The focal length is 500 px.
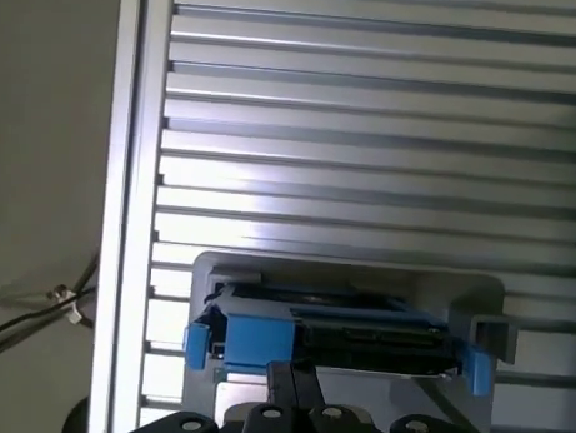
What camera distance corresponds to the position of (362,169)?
13.94 inches

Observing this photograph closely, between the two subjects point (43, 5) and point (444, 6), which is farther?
point (43, 5)

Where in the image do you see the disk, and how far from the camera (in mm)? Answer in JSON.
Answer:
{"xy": [350, 337], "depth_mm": 198}

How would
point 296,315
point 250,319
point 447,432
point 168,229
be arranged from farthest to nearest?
point 168,229 → point 296,315 → point 250,319 → point 447,432

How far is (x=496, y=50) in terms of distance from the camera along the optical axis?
360 mm

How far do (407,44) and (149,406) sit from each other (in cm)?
31.4

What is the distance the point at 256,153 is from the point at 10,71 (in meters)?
1.055

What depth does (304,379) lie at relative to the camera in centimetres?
15.2

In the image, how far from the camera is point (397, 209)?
1.166ft

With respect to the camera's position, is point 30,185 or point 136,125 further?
point 30,185

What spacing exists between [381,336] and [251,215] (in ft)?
0.554

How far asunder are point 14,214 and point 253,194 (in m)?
0.996

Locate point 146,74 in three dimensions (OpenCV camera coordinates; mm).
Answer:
(-101, -101, 350)

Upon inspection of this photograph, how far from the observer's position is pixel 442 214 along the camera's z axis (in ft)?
1.173

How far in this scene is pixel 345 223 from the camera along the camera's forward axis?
0.352m

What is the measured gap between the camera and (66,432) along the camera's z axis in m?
1.090

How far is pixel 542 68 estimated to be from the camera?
1.190ft

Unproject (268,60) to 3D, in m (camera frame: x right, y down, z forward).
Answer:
(-0.014, -0.110, 0.352)
